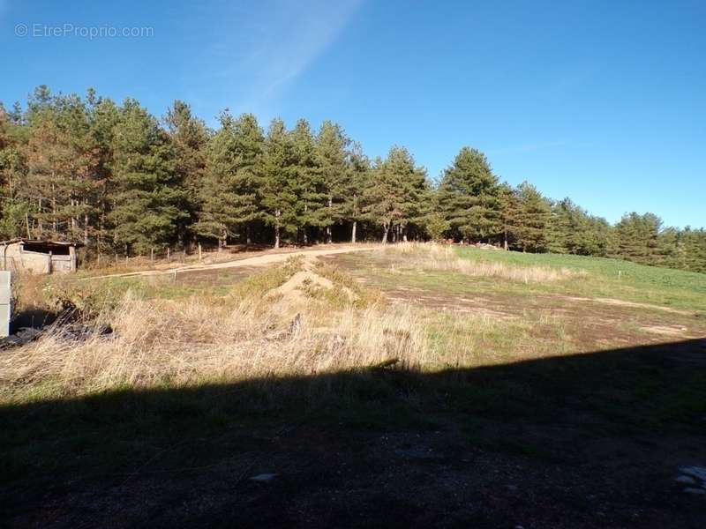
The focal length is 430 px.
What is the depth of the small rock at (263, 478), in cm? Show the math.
Endpoints: (249, 478), (276, 477)
True size: about 23.6 cm
Apparent size = sqrt((276 - 249)^2 + (478 - 477)^2) = 27 px
Depth = focal length * true size / apparent size = 430 * 23.6 / 27 = 375.9 cm
